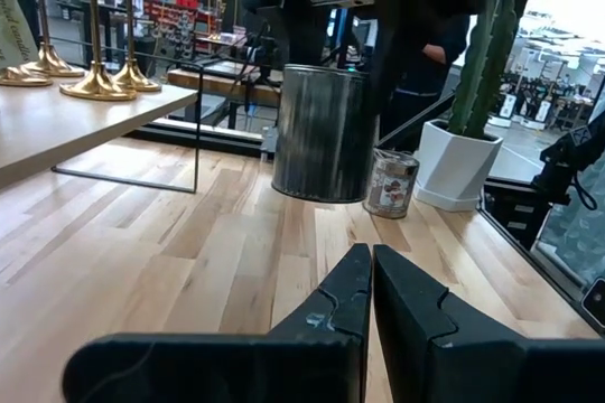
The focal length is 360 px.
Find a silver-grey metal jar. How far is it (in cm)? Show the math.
Position in the image: (326, 123)
Endpoints: (318, 200), (333, 70)
Apparent size = sqrt((333 - 318)^2 + (200 - 70)^2) = 131 px
Actual size ≈ 8.6 cm
Depth = focal length * actual size / apparent size = 360 * 8.6 / 131 = 23.6 cm
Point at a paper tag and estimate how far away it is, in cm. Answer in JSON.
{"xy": [7, 45], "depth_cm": 24.7}
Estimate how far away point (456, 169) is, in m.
0.644
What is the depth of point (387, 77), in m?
0.247
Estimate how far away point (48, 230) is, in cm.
39.7
